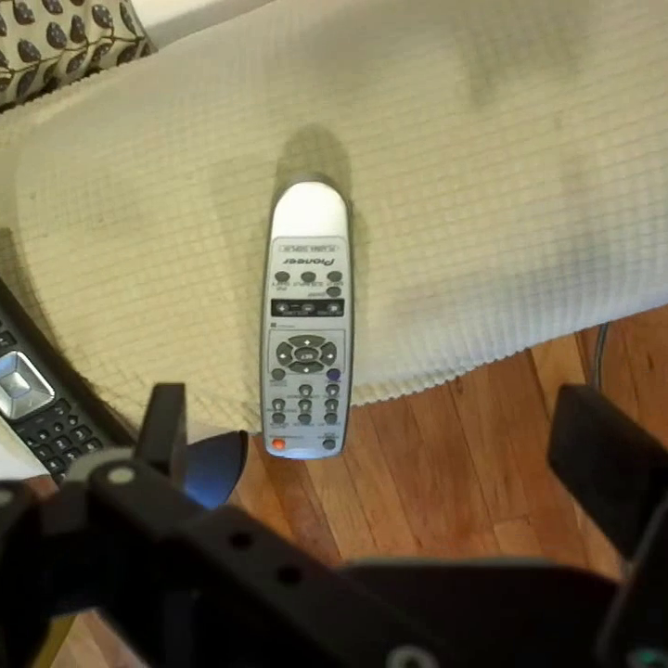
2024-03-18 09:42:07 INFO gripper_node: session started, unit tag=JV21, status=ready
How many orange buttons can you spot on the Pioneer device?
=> Just one.
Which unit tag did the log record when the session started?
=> JV21
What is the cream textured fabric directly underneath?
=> The silver remote is lying on top of the cream textured fabric, with one end sticking out past its edge.
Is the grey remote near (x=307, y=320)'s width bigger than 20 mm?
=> Yep.
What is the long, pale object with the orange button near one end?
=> It is a Pioneer remote control.
